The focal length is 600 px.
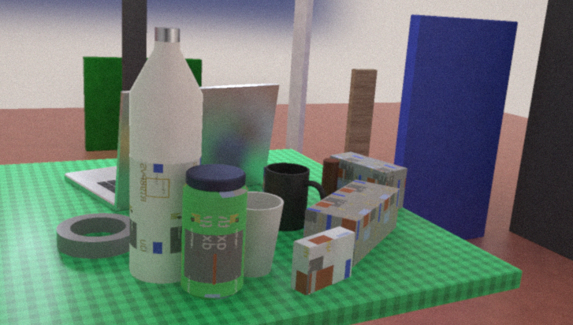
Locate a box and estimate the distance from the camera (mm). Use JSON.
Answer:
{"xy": [356, 214], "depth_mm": 839}

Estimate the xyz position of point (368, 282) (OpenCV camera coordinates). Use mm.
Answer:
(108, 159, 788)

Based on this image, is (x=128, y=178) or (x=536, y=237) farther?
(x=536, y=237)

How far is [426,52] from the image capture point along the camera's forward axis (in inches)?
90.59

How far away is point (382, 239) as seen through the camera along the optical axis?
0.94m

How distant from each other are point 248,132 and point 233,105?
7.1cm

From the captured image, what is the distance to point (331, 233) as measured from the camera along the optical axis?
774 millimetres

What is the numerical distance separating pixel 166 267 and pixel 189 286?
4.9 cm

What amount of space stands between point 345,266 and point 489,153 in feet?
6.54

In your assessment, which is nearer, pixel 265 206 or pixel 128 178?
pixel 265 206

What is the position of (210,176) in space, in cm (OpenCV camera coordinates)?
(-8.7, 1.6, 68.9)

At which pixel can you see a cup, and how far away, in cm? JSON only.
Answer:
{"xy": [261, 232], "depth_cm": 75.9}

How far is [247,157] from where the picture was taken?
113.2 cm

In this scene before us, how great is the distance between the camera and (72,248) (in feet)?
2.64

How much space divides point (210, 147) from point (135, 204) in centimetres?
34.0

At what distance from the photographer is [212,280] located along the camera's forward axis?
0.70 metres

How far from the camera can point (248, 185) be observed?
45.71 inches

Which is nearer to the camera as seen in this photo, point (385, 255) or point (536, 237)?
point (385, 255)

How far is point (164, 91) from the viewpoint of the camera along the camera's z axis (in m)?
0.69
